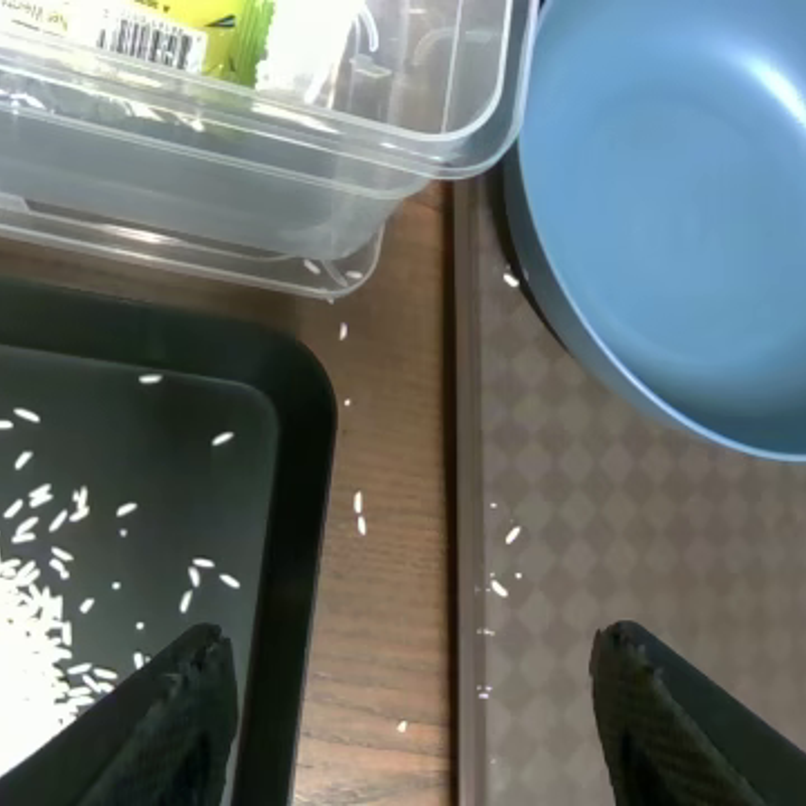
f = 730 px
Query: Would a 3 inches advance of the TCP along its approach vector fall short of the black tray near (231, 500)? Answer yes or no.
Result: Yes
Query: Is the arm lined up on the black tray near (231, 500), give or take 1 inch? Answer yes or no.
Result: No
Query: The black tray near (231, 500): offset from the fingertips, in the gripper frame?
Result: Left 2.2 inches, down 2.2 inches, forward 4.8 inches
